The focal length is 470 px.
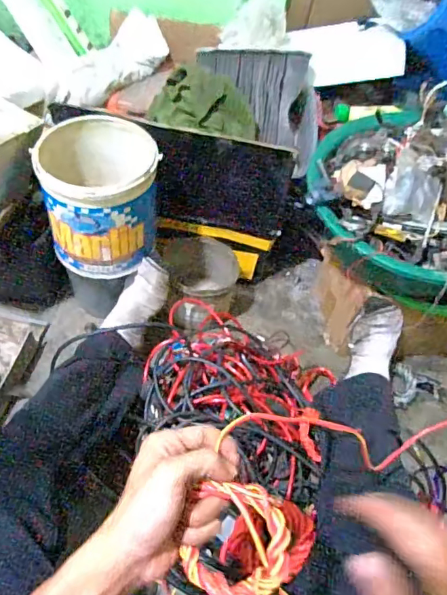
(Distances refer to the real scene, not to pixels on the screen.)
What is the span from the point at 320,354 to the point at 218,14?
0.722m

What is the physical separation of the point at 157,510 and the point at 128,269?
525 millimetres

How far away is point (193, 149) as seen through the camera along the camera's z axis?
80.5 centimetres

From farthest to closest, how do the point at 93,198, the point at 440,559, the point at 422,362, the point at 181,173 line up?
1. the point at 422,362
2. the point at 181,173
3. the point at 93,198
4. the point at 440,559

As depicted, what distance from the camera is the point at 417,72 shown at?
937 millimetres

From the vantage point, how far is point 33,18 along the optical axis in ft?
2.861

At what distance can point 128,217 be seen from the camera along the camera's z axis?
71.6 cm

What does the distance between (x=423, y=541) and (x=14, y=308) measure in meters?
0.808

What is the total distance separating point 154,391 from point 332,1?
2.712 ft

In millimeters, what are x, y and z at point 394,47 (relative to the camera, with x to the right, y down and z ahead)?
(298, -442, 895)

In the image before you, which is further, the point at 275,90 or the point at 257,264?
the point at 257,264

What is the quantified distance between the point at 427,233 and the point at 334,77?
0.404 m

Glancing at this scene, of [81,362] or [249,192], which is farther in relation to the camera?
[249,192]

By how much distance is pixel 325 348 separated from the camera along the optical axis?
37.78 inches

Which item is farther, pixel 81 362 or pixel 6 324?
pixel 6 324

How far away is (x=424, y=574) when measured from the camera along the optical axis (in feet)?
0.958

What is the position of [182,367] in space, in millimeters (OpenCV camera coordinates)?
(-69, 113, 744)

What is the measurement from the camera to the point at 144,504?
1.022 feet

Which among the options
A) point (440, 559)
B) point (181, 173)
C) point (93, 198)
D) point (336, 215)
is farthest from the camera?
point (181, 173)

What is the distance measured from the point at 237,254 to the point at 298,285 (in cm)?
16.6

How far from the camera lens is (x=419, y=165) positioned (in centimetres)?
68.2

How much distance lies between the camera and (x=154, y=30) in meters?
0.958

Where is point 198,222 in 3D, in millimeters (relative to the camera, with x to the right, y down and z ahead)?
(-51, -140, 900)
